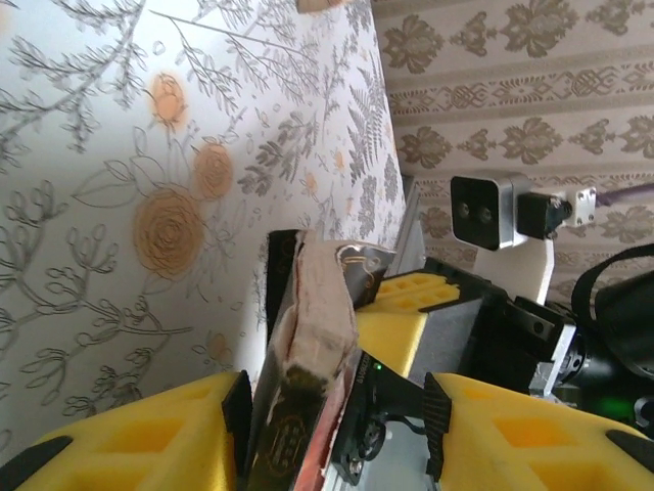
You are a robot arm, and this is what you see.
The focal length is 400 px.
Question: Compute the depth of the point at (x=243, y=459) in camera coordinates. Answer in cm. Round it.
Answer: Roughly 9 centimeters

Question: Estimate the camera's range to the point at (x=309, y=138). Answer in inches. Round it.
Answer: Roughly 11 inches

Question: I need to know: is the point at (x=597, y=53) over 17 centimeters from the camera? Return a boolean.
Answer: True

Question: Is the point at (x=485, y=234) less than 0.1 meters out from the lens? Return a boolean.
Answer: False

